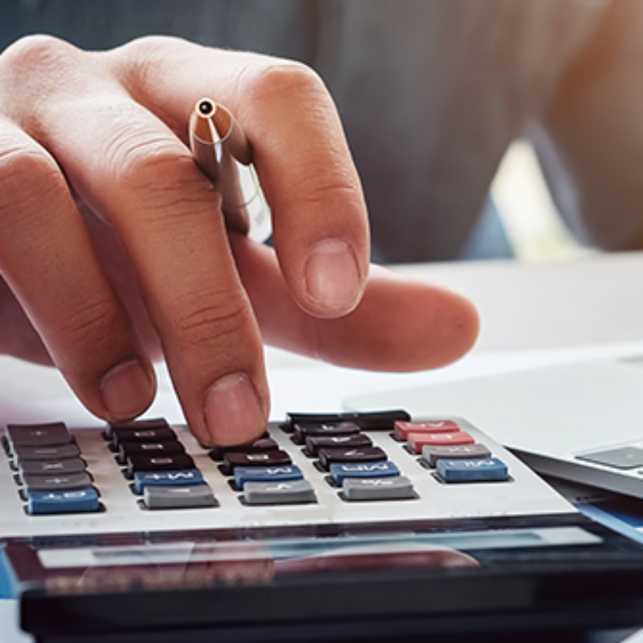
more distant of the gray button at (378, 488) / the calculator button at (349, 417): The calculator button.
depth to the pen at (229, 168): 14 inches.
